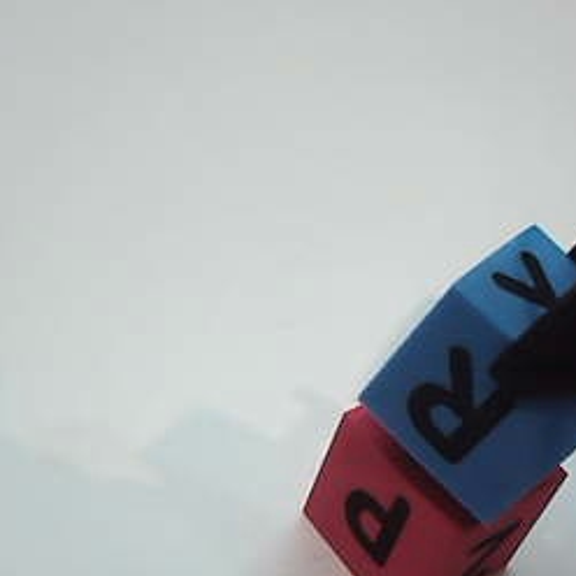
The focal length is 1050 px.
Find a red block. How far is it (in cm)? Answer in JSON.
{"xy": [393, 526], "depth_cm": 31.6}
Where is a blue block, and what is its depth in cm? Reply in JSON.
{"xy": [486, 444], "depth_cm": 28.4}
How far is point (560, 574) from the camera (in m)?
0.365
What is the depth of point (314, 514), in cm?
34.6
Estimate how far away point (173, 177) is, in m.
0.466
